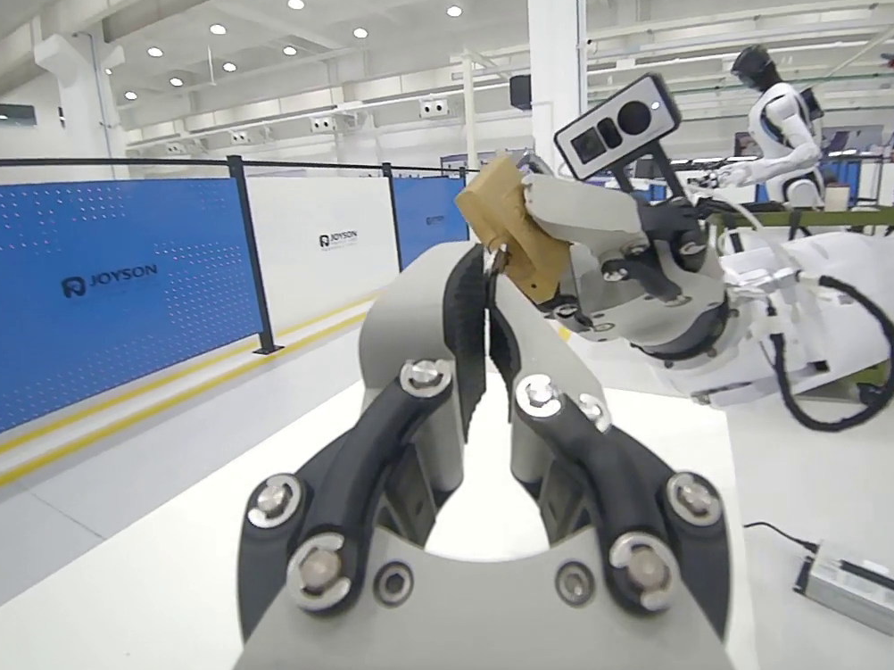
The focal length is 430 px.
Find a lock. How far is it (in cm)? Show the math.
Location: (505, 222)
Endpoints: (478, 173), (557, 293)
Span in pixels = sqrt((557 - 478)^2 + (293 - 173)^2) = 144 px
Real span ≈ 4.9 cm
Distance = focal length * real span / span in pixels = 430 * 4.9 / 144 = 14.6 cm
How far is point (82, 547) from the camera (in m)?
1.117
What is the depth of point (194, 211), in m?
2.159
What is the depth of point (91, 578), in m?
0.360
